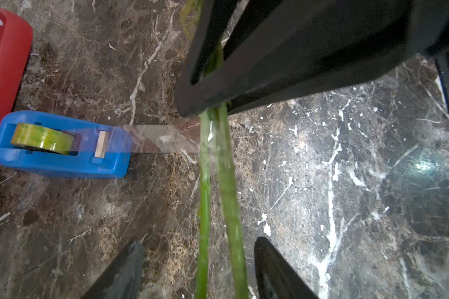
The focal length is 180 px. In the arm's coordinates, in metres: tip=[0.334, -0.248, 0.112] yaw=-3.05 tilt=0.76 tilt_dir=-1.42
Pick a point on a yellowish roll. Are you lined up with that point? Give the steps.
Yellowish roll: at (32, 135)
Going straight down, the gripper lands at: (203, 223)
Offset right in the picture ~ -0.150 m
Offset up in the picture ~ 0.073 m
Picture right, in the arm's axes = (cos(yaw), sin(yaw)) = (cos(-3.05), sin(-3.05)) = (-0.996, -0.091)
Picture up, in the arm's axes = (-sin(yaw), cos(yaw)) = (0.091, -0.996)
Move = offset right * picture right + offset up * picture up = -0.150 * (-0.996, -0.091) + 0.073 * (0.091, -0.996) = (0.156, -0.059) m
Target = tip + move = (0.334, -0.248) + (0.156, -0.059) = (0.490, -0.307) m
Distance to move = sqrt(0.156**2 + (-0.059)**2) = 0.167 m
Lined up (within 0.02 m)? 0.167 >= 0.02, so no
